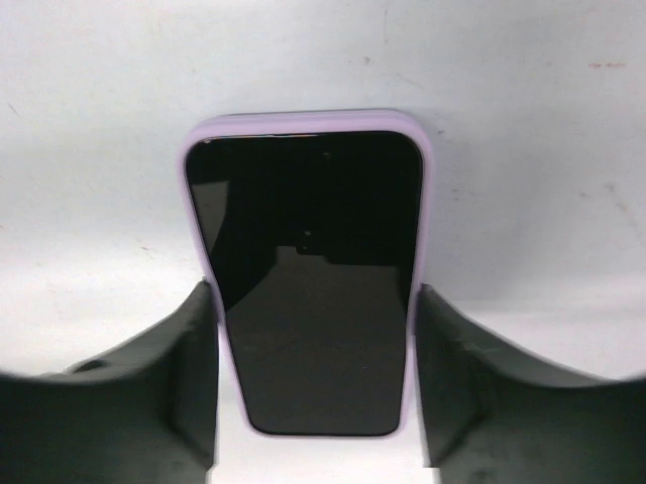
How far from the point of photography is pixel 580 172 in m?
0.121

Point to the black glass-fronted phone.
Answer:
(308,272)

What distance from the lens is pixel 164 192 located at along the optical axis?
0.428ft

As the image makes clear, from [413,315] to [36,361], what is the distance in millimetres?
173

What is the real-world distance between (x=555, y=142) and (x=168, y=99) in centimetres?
11.5

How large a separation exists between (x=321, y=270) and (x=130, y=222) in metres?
0.069

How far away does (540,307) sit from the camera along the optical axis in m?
0.151

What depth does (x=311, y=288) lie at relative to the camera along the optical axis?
140 mm

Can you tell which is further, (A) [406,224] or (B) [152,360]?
(A) [406,224]

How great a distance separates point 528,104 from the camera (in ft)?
0.363

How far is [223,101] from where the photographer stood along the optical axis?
114 mm

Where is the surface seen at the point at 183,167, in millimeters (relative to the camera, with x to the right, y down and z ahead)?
(-43, -23, 118)

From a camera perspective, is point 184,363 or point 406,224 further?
point 406,224

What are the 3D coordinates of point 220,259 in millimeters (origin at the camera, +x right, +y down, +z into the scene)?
(-36, 5, 135)

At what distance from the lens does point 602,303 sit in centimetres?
14.9

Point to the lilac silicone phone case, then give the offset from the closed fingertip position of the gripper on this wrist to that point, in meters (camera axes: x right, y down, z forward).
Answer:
(303, 120), offset (-0.006, -0.052, -0.037)

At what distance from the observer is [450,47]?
0.104 metres

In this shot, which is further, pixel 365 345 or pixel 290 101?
pixel 365 345

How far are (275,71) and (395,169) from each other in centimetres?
4.4
